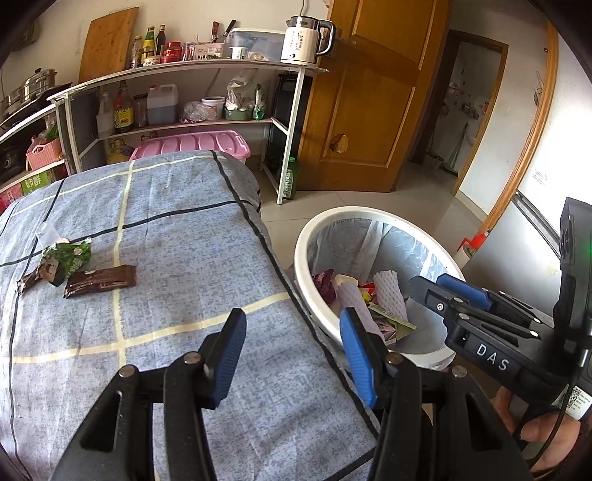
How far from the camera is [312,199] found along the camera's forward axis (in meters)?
1.332

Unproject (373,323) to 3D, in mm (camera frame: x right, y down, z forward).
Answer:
(94, 100, 255)

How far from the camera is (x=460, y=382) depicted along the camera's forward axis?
0.053 metres

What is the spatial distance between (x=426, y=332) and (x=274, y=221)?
0.932 meters

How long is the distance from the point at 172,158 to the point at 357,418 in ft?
1.511

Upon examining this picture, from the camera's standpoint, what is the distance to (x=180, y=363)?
0.065 metres

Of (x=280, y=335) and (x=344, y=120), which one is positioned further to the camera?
(x=344, y=120)

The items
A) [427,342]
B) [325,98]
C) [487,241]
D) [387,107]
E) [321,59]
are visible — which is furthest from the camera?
[387,107]

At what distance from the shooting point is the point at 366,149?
4.300 ft

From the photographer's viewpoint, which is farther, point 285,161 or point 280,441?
point 285,161

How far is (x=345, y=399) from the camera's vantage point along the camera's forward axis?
0.139m

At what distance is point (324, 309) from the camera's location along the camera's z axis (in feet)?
0.645

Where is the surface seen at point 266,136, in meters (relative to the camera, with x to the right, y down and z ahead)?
(-0.178, -0.647, 1.325)

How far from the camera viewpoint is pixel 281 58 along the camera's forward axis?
0.803m

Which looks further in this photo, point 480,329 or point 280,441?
point 280,441

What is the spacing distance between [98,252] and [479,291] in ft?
1.243

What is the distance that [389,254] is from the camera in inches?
14.54

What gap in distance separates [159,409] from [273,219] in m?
1.051

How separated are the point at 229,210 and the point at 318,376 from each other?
0.213 meters

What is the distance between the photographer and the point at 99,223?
223 mm

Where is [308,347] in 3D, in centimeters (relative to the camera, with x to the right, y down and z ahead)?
(1.0, 8.3, 16.7)

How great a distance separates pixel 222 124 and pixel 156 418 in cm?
131.4

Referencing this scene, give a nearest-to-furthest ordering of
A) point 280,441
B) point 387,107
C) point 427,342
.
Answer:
1. point 280,441
2. point 427,342
3. point 387,107
